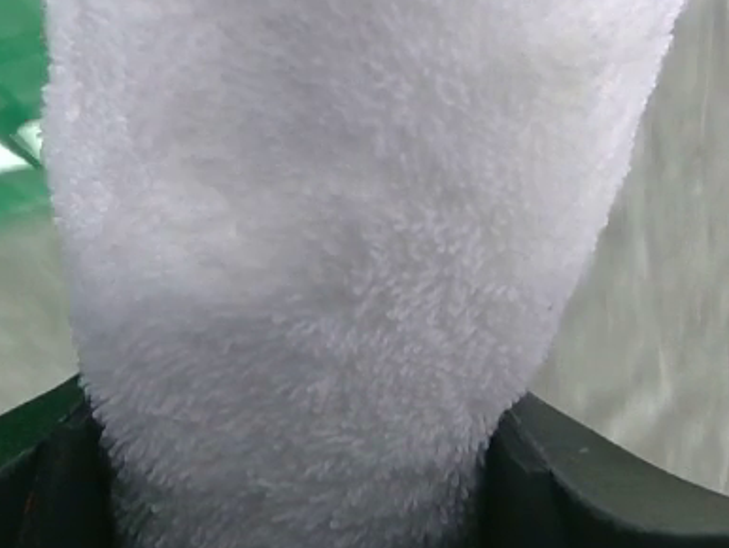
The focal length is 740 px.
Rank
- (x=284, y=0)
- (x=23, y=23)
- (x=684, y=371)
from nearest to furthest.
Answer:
(x=284, y=0) → (x=23, y=23) → (x=684, y=371)

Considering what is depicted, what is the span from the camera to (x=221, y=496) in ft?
0.278

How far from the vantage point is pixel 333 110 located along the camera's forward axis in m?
0.069

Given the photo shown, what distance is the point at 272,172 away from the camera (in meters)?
0.071

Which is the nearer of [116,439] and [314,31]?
[314,31]

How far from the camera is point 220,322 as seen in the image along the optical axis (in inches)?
2.97

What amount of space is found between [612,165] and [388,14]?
1.21 inches

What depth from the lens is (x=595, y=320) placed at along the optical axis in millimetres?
354

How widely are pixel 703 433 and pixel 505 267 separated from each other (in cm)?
35.0

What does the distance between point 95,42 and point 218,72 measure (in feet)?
0.041

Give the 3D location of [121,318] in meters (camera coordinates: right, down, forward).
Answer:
(-0.026, 0.005, 0.079)

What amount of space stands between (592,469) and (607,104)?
0.129 feet

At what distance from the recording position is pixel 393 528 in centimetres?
8.8

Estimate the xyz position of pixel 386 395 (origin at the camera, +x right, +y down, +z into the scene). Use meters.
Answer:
(0.002, 0.013, 0.080)

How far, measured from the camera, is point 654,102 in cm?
34.4

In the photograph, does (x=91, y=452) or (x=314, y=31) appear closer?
(x=314, y=31)

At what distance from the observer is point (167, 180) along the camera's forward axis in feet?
0.236

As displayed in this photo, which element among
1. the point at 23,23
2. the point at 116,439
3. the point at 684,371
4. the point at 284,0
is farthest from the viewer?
the point at 684,371

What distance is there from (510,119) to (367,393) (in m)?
0.032

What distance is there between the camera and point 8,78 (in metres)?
0.273

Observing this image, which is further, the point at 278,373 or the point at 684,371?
the point at 684,371

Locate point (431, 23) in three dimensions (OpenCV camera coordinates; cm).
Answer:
(0.6, -2.2, 6.6)

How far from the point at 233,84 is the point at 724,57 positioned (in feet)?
1.133
